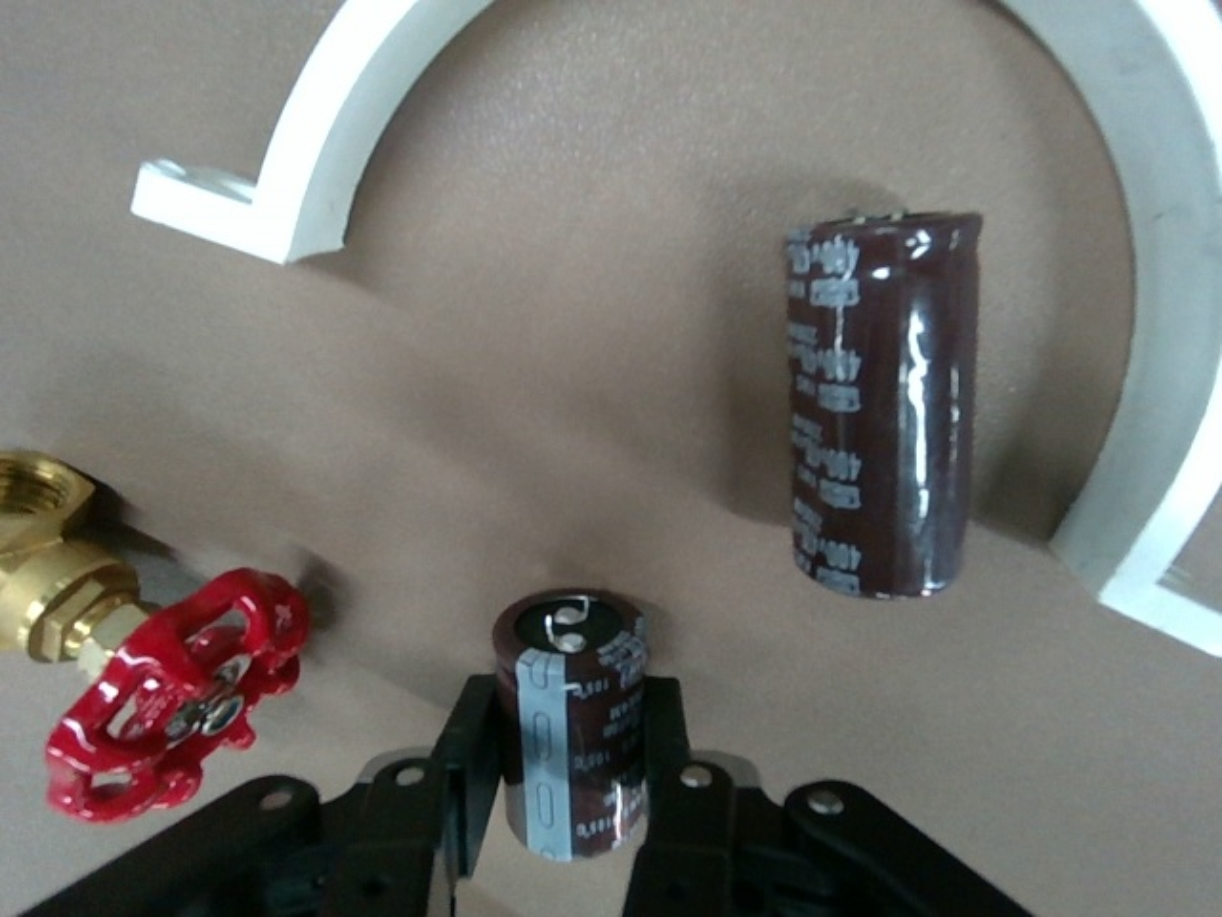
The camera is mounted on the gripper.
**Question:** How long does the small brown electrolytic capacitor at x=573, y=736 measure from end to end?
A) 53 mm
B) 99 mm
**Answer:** A

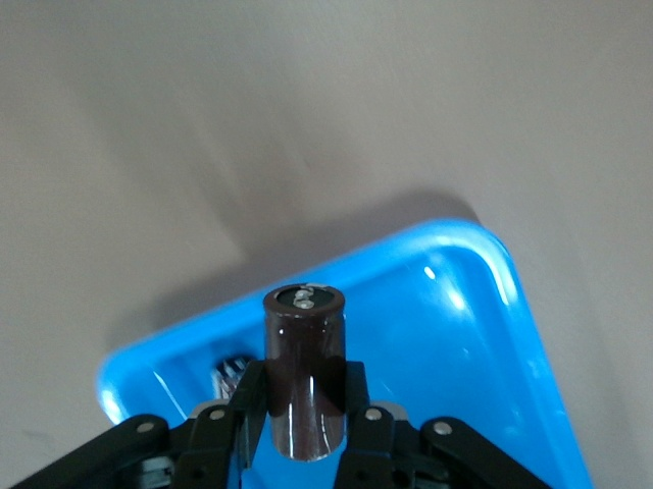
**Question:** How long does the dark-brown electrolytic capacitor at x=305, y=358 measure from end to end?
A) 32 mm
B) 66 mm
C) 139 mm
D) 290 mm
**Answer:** B

